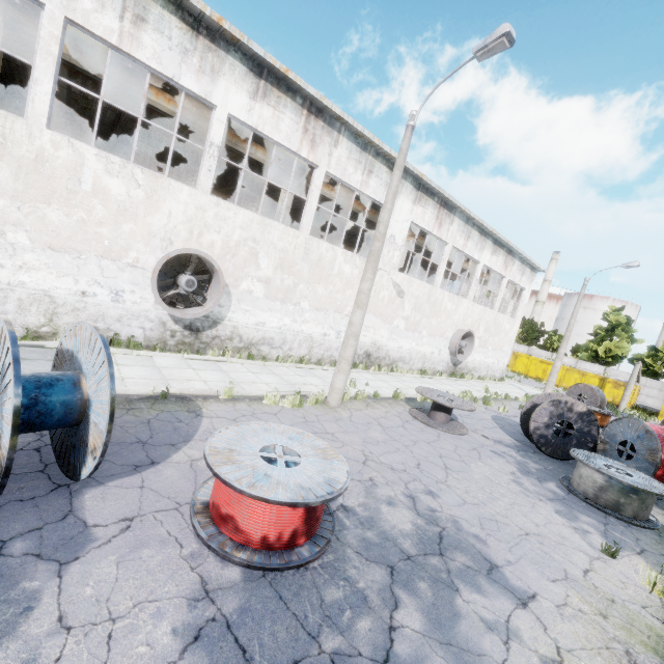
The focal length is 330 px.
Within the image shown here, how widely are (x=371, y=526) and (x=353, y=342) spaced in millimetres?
5627

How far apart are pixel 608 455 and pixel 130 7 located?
751 inches

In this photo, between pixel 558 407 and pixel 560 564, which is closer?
pixel 560 564

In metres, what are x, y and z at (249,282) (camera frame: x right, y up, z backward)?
(-3.09, 1.85, -12.44)

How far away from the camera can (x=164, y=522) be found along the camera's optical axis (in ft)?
13.6

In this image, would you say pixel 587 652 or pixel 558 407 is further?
pixel 558 407

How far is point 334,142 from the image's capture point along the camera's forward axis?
43.2 ft

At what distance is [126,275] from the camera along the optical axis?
9.98 meters

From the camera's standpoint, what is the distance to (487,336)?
991 inches

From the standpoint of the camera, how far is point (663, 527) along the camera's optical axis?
8.01 m

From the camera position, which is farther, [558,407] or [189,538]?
[558,407]

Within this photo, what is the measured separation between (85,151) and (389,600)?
38.4 feet

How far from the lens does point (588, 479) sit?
27.7ft

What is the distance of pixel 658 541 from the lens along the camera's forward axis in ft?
23.8

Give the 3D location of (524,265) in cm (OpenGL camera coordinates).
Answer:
(1509, 525, -2603)

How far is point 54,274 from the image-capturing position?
29.4 feet

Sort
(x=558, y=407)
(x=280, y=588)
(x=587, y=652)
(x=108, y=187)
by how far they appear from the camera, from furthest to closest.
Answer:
(x=558, y=407)
(x=108, y=187)
(x=587, y=652)
(x=280, y=588)

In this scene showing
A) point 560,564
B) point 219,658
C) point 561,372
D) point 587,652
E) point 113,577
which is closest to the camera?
point 219,658

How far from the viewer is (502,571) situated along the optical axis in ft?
16.2

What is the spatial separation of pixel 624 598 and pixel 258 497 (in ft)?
19.3

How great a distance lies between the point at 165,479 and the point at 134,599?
1.90 m

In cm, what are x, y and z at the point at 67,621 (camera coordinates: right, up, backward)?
(-226, -248, -284)

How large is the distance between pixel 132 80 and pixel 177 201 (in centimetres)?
490
